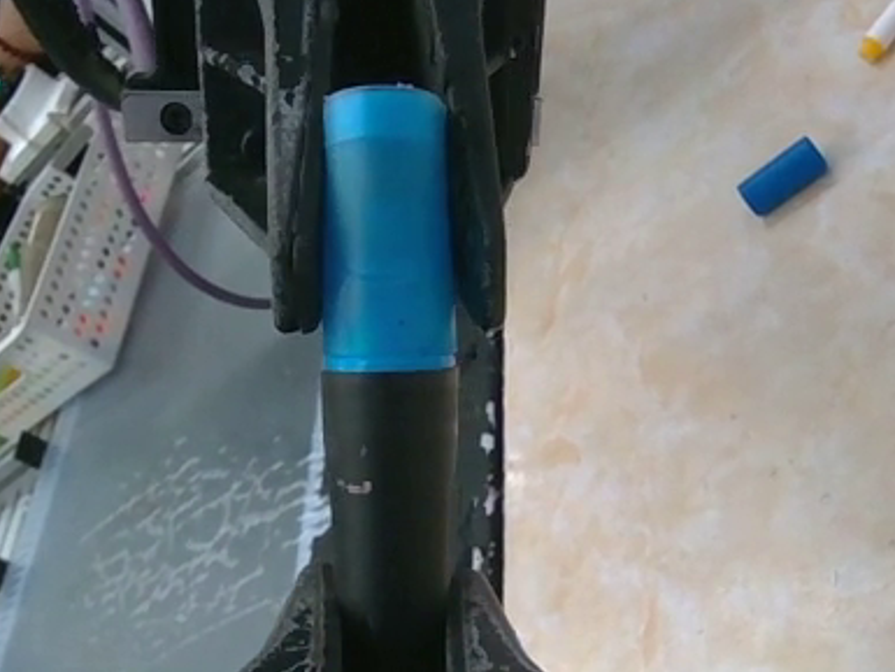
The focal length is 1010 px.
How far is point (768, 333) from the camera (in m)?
0.364
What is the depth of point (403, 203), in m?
0.115
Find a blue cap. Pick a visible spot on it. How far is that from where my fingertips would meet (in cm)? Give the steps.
Where the fingertips would meet: pixel (408, 590), depth ~ 14.9 cm
Blue cap: pixel (793, 170), depth ~ 37.7 cm
Ahead = object depth - fingertip depth = 37.7 - 14.9 = 22.8 cm
Right of the fingertips ~ 13.9 cm
Down from the fingertips ~ -12.6 cm
Straight-line distance = sqrt(ahead**2 + right**2 + down**2) = sqrt(22.8**2 + 13.9**2 + (-12.6)**2) = 29.5 cm
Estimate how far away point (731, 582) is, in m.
0.327
